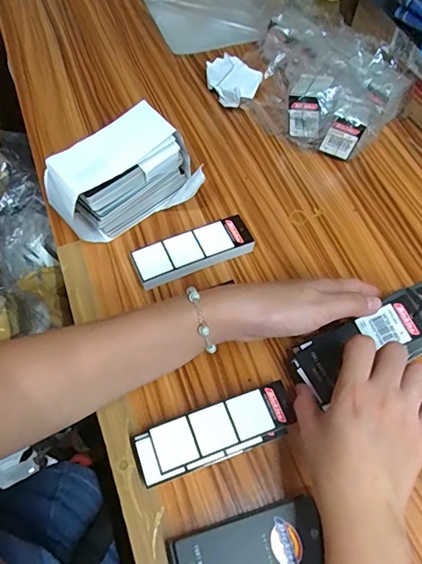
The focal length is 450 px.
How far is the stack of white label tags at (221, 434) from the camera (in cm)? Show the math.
Edge pixels: (136, 463), (291, 405)
Real size: about 13.7 cm
Apparent size = sqrt((291 - 136)^2 + (463 - 405)^2) = 165 px
Distance from the camera = focal length * real size / apparent size = 450 * 13.7 / 165 = 37.4 cm
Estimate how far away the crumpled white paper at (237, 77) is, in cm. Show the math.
Edge pixels: (206, 77), (263, 77)
Real size: about 7.2 cm
Apparent size = 263 - 206 = 57 px
Distance from the camera = focal length * real size / apparent size = 450 * 7.2 / 57 = 56.8 cm
